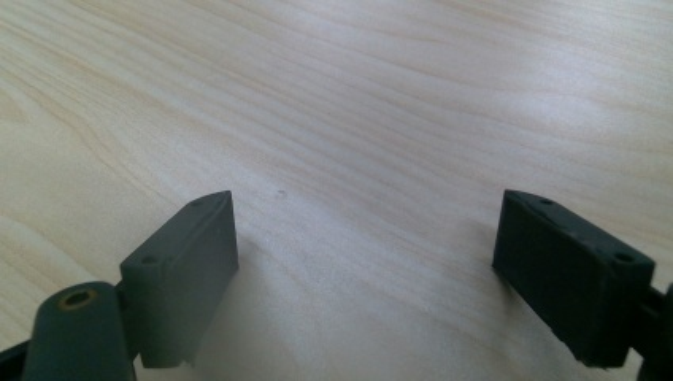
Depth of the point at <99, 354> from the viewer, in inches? 1.8 inches
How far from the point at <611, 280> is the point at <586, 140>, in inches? 3.3 inches
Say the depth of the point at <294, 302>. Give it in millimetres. 97 millimetres
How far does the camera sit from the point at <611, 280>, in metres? 0.061 metres
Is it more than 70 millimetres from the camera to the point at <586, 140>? yes
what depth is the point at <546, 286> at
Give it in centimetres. 7.4 centimetres
